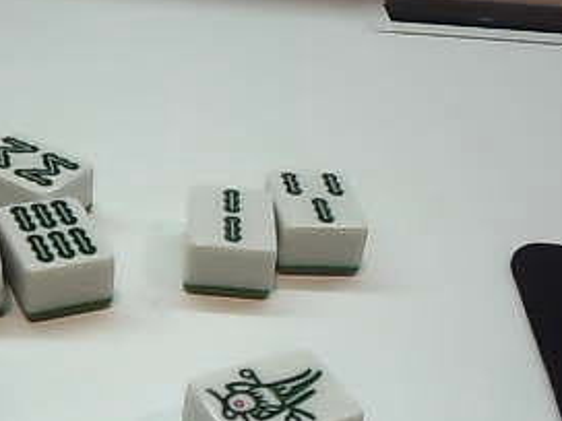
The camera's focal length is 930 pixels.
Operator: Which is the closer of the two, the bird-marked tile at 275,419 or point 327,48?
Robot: Closer: the bird-marked tile at 275,419
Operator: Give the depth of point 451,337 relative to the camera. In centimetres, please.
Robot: I'd estimate 34.3 cm.
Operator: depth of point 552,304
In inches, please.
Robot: Around 14.4 in.
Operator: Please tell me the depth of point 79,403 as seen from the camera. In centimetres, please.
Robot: Around 28.4 cm.
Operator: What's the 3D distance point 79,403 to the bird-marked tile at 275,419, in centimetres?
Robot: Close to 6.5 cm.
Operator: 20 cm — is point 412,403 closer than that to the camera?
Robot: No
